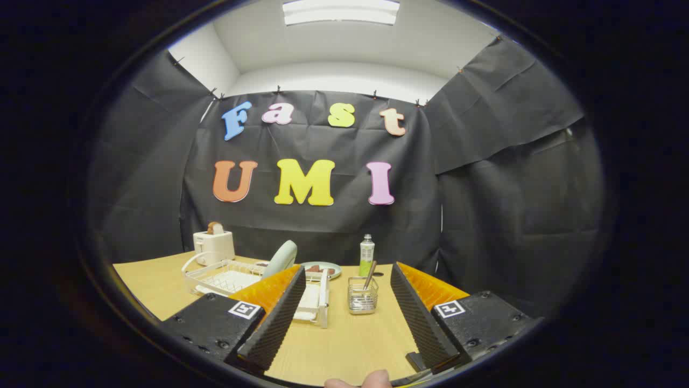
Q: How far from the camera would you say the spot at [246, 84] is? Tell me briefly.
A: The depth is 989 millimeters.
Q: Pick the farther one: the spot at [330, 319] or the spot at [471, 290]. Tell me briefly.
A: the spot at [471, 290]
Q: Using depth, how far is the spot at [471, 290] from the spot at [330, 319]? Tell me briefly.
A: I'd say 845 millimeters.
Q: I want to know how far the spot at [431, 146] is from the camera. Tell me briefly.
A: That's 1165 millimeters.
